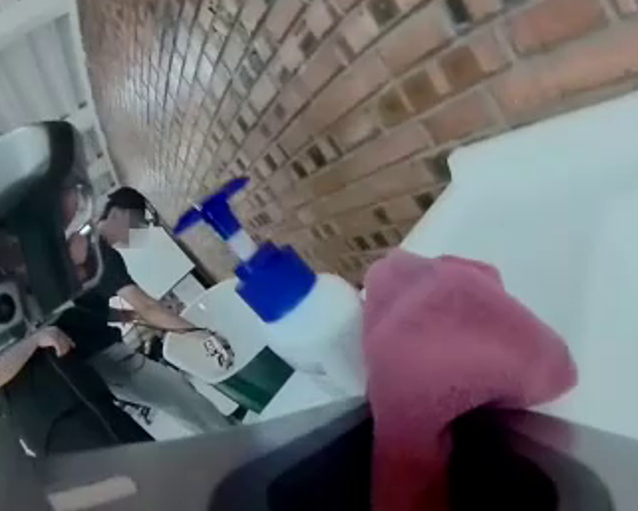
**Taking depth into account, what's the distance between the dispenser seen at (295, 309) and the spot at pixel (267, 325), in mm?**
Around 16 millimeters, point to point.

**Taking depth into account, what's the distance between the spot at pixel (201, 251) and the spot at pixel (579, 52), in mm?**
Around 2718 millimeters, point to point.

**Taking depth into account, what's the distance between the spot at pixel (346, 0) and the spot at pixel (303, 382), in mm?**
Around 486 millimeters, point to point.

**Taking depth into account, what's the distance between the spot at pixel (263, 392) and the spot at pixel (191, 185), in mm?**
Around 1029 millimeters, point to point.

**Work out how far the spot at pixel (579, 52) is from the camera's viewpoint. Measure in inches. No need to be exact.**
Around 8 inches.

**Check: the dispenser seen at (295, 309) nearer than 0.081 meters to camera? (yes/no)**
No.

